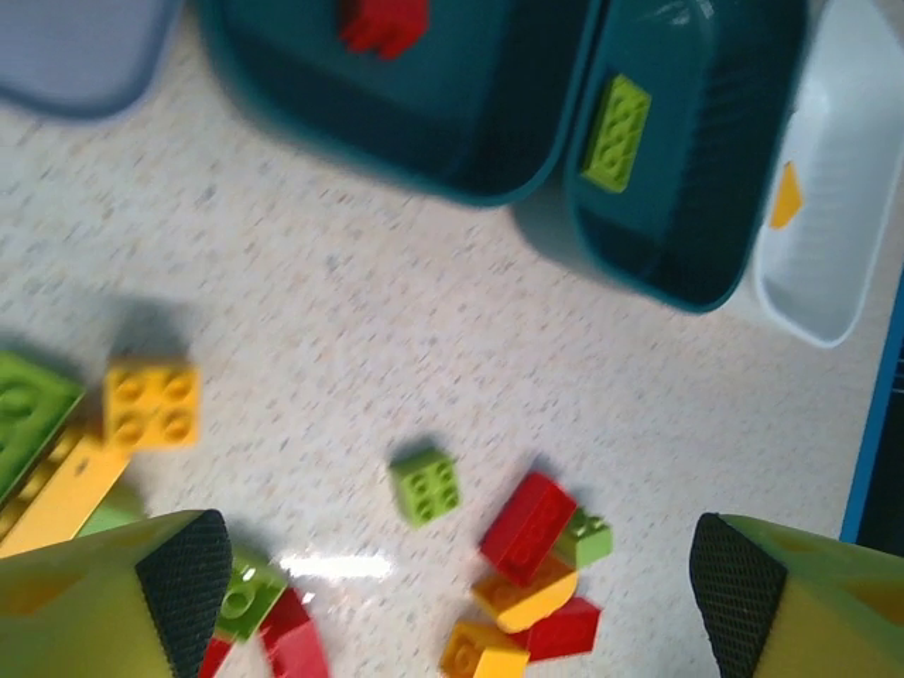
Of the two ends of the x-interval covering the green brick at pixel <585, 543> and the green lego at pixel <425, 480>, which, left or right, is set by the green lego at pixel <425, 480>?
left

Which edge should a side-to-side scan start from, right or left, if the green lego at pixel <425, 480> is meant to come after the green brick at pixel <585, 543>?
right

